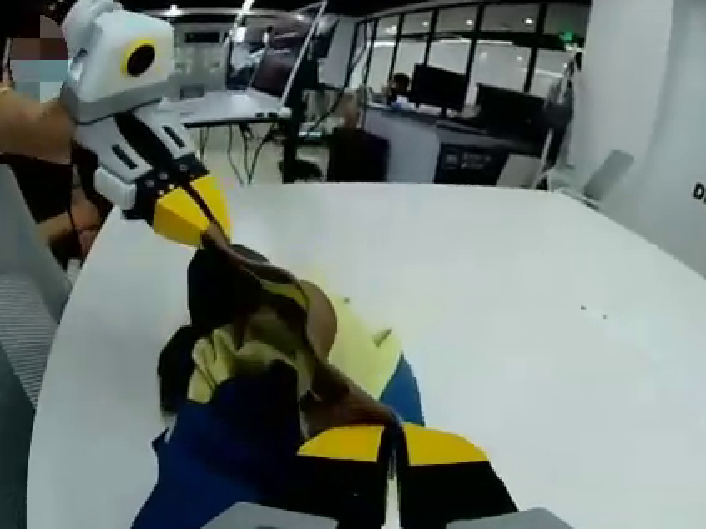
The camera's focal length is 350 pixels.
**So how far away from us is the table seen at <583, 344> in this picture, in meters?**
0.320

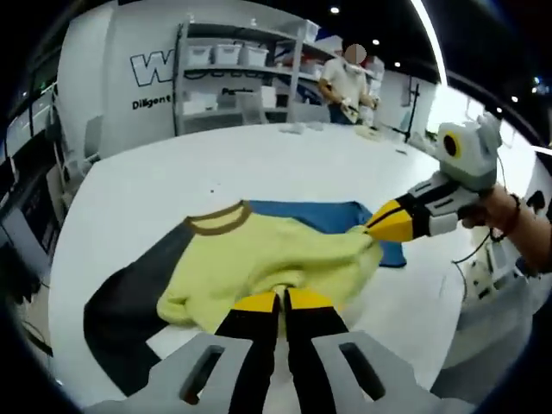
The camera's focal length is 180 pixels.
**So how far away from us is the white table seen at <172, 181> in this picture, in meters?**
0.436

